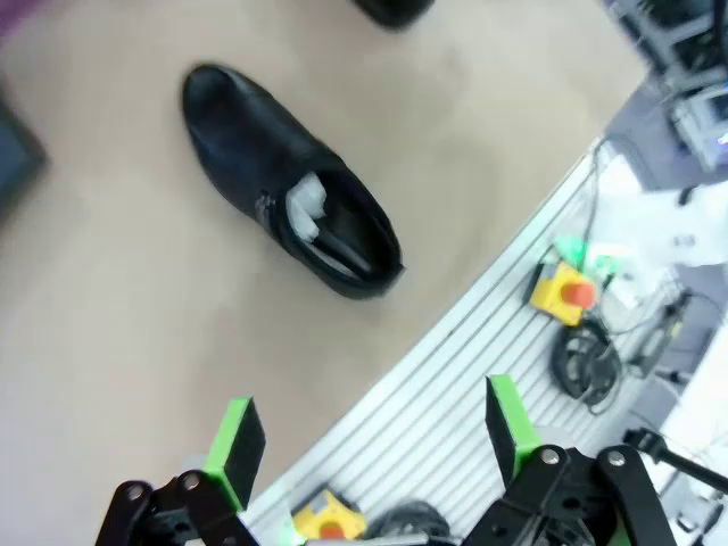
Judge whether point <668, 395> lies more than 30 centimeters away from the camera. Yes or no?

yes

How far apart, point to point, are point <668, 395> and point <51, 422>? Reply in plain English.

About 103.0 centimeters, straight-line.

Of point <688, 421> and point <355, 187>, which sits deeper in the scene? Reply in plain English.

Point <688, 421> is farther.

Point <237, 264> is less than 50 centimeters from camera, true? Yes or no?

yes

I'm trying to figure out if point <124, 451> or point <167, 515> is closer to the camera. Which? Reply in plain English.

I'd say point <167, 515>.

